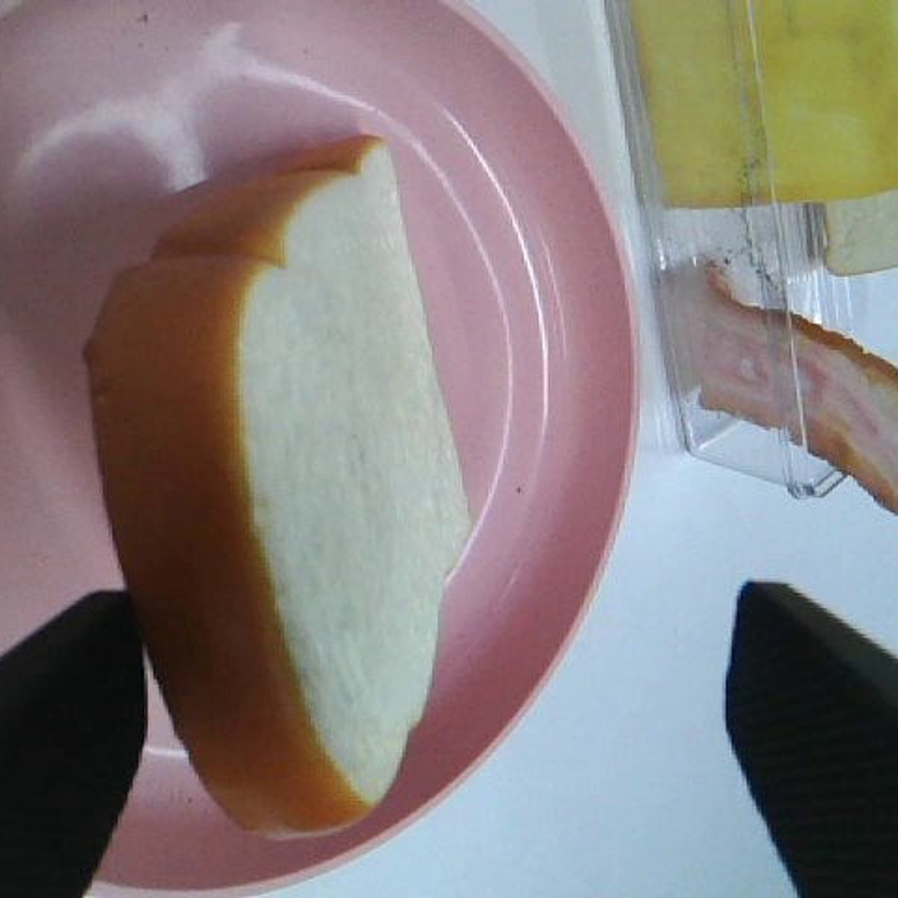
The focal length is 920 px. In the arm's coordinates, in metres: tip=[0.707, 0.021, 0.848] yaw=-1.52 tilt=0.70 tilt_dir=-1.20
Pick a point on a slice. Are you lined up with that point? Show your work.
Slice: at (216, 397)
Spot straight below the gripper: (114, 484)
Gap right in the picture ≈ -0.028 m, ignoring height (the point only appears right of the landing spot because of the viewpoint)
Gap up in the picture ≈ 0.035 m
Picture right, in the arm's axes = (cos(yaw), sin(yaw)) = (cos(-1.52), sin(-1.52)) = (0.051, -0.999)
Picture up, in the arm's axes = (-sin(yaw), cos(yaw)) = (0.999, 0.051)
Move = gap right × picture right + gap up × picture up = -0.028 × (0.051, -0.999) + 0.035 × (0.999, 0.051) = (0.034, 0.030) m
Target = tip + move = (0.707, 0.021) + (0.034, 0.030) = (0.741, 0.051) m
Distance to move = √(0.034² + 0.030²) = 0.045 m
Lined up (within 0.02 m)? 0.045 ≥ 0.02, so no
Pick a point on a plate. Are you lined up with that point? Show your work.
Plate: at (32, 163)
Spot straight below the gripper: (114, 484)
Gap right in the picture ≈ -0.014 m
Gap up in the picture ≈ 0.068 m
Picture right, in the arm's axes = (cos(yaw), sin(yaw)) = (cos(-1.52), sin(-1.52)) = (0.051, -0.999)
Picture up, in the arm's axes = (-sin(yaw), cos(yaw)) = (0.999, 0.051)
Move = gap right × picture right + gap up × picture up = -0.014 × (0.051, -0.999) + 0.068 × (0.999, 0.051) = (0.067, 0.017) m
Target = tip + move = (0.707, 0.021) + (0.067, 0.017) = (0.774, 0.038) m
Distance to move = √(0.067² + 0.017²) = 0.069 m
Lined up (within 0.02 m)? 0.069 ≥ 0.02, so no
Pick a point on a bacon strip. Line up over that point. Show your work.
Bacon strip: at (859, 403)
Spot straight below the gripper: (114, 484)
Gap right in the picture ≈ 0.188 m
Gap up in the picture ≈ 0.012 m
Picture right, in the arm's axes = (cos(yaw), sin(yaw)) = (cos(-1.52), sin(-1.52)) = (0.051, -0.999)
Picture up, in the arm's axes = (-sin(yaw), cos(yaw)) = (0.999, 0.051)
Move = gap right × picture right + gap up × picture up = 0.188 × (0.051, -0.999) + 0.012 × (0.999, 0.051) = (0.022, -0.187) m
Target = tip + move = (0.707, 0.021) + (0.022, -0.187) = (0.729, -0.166) m
Distance to move = √(0.022² + (-0.187)²) = 0.188 m
Lined up before the move (within 0.02 m)? 0.188 ≥ 0.02, so no
